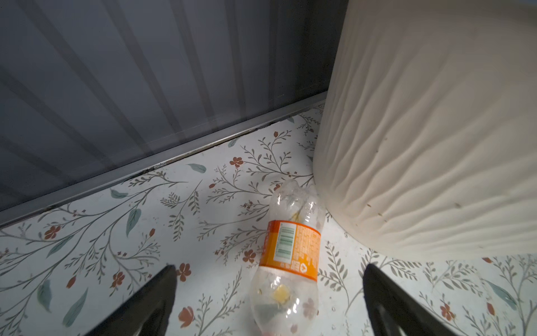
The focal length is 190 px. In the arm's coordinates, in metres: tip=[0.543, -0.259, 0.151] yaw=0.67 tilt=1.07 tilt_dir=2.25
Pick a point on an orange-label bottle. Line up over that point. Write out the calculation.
Orange-label bottle: pixel (290, 250)
Spot straight below the gripper: (268, 289)
Offset right in the image ≈ 0.020 m
Offset up in the image ≈ 0.029 m
Image right, in the arm's axes = (cos(yaw), sin(yaw)) = (cos(0.67), sin(0.67)) = (0.784, 0.621)
Image up, in the arm's axes = (-sin(yaw), cos(yaw)) = (-0.621, 0.784)
Move = offset right · image right + offset up · image up = 0.020 · (0.784, 0.621) + 0.029 · (-0.621, 0.784) = (-0.002, 0.035) m
Goal = tip + move = (0.543, -0.259) + (-0.002, 0.035) = (0.541, -0.224) m
Length of the move = √((-0.002)² + 0.035²) = 0.035 m
Lined up before moving (within 0.02 m)? 0.035 ≥ 0.02, so no
